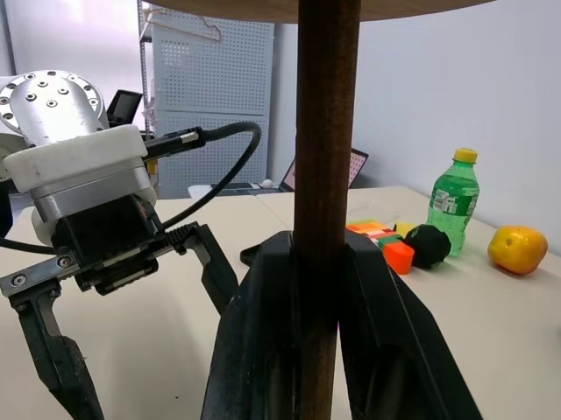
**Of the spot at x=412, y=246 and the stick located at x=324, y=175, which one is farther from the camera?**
spot at x=412, y=246

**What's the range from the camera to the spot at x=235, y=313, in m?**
0.065

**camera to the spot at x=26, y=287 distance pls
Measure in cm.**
14.9

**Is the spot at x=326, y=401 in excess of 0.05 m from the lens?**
Yes.

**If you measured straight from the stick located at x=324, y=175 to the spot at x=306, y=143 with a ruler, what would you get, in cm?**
0.8

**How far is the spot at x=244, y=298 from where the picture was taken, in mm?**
67

